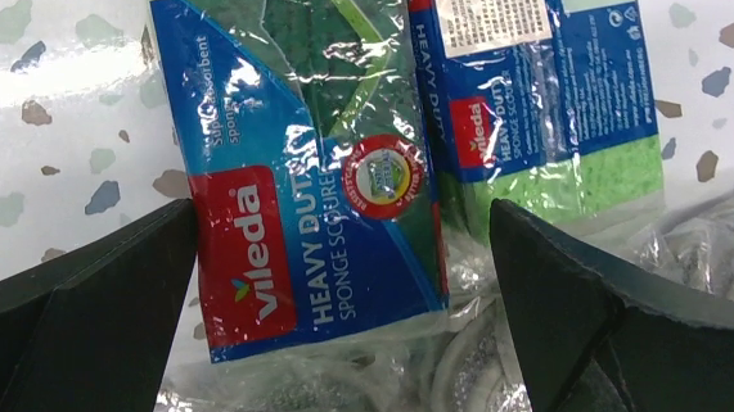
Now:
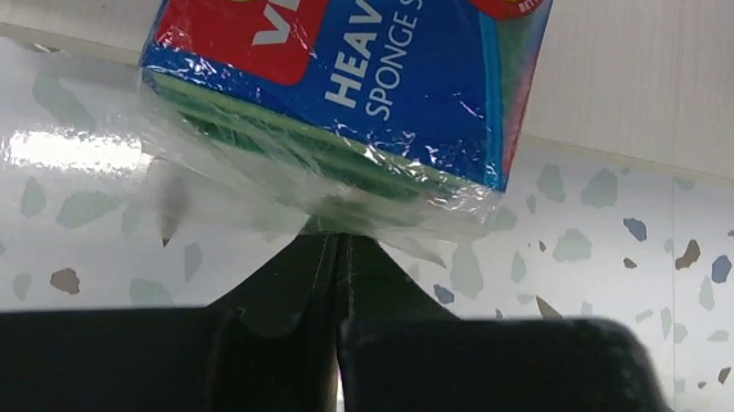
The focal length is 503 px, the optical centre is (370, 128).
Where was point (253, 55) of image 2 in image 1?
moved
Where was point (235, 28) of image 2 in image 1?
moved
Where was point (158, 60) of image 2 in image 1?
moved
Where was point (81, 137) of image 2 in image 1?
out of view
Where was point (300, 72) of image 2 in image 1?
moved
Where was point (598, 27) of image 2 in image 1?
out of view
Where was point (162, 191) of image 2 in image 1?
out of view
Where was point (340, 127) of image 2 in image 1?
moved
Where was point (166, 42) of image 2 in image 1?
moved
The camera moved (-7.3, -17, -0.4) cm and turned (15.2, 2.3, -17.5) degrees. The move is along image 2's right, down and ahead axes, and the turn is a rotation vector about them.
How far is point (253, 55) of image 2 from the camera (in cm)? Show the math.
Match in image 1: it moved, so can't triangulate
Estimated depth ~ 9.0 cm
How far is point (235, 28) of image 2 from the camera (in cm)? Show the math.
Match in image 1: it moved, so can't triangulate
Estimated depth ~ 9.0 cm
